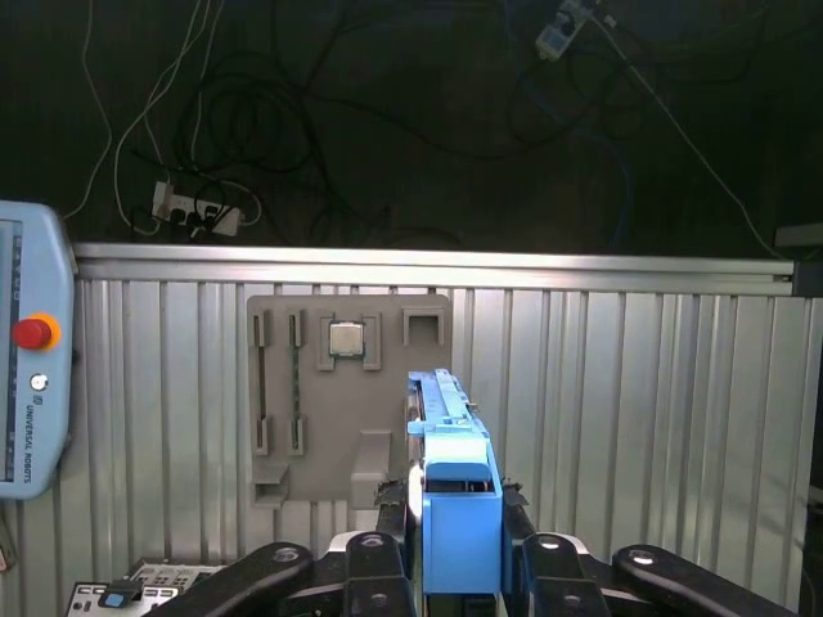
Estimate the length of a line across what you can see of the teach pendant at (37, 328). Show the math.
Actual size ~ 28.7 cm
Edges: (37, 205), (37, 495)
Apparent size = 495 - 205 = 290 px
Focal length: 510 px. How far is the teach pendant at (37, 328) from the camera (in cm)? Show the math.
Distance = focal length * actual size / apparent size = 510 * 28.7 / 290 = 50.5 cm
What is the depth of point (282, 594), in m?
0.099
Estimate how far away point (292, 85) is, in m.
1.309
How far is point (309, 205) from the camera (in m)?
1.336
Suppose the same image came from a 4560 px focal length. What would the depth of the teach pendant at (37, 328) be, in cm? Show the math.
Distance = focal length * actual size / apparent size = 4560 * 28.7 / 290 = 451.3 cm
